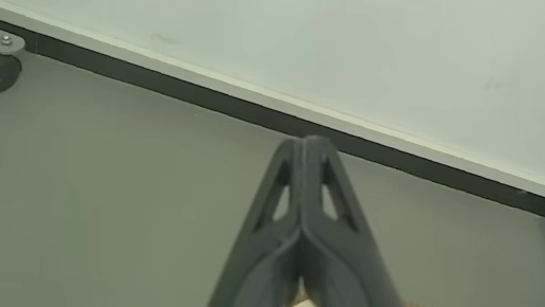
(1) What is the distance between the camera and pixel <443, 78>, in centimeters? Digits only.
Solution: 71.4
(2) What is the distance between the camera and pixel <78, 280>, in centimeters? Digits only.
Solution: 56.2
(3) What is the distance between the camera and pixel <469, 80>, in centimeters? Digits only.
Solution: 71.0
(4) What is the distance between the camera and pixel <222, 199>, in centimeters? Digits only.
Solution: 69.6
(5) What is the distance between the camera and pixel <396, 208>, in centimeters? Digits only.
Solution: 77.6
